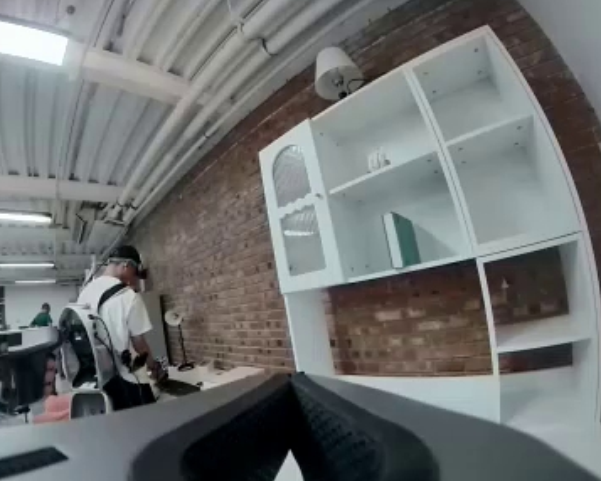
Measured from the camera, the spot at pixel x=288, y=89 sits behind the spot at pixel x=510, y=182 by 76.7 centimetres.
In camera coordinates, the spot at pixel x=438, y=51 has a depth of 64.9 centimetres.
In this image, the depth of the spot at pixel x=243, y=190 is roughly 169.2 centimetres.
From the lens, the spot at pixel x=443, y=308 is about 89.1 centimetres away.
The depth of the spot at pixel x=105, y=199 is 275.1 centimetres.
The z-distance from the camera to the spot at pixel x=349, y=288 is 115.9 centimetres.
